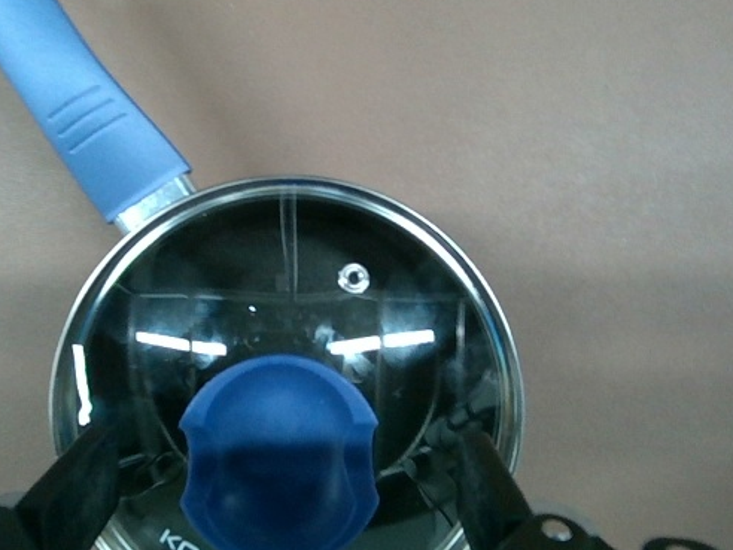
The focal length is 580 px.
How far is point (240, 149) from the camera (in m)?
0.29
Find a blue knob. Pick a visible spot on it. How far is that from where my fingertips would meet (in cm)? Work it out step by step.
Where the fingertips would meet: at (288, 464), depth ≈ 16.4 cm
Blue knob: at (276, 464), depth ≈ 16.4 cm
Forward = object depth - fingertip depth = 16.4 - 16.4 = 0.0 cm
Right of the fingertips ≈ -0.4 cm
Down from the fingertips ≈ 0.0 cm
Distance = sqrt(forward^2 + right^2 + down^2) = sqrt(0.0^2 + (-0.4)^2 + 0.0^2) = 0.4 cm
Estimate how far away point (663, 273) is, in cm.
29.5
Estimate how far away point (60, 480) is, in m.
0.12
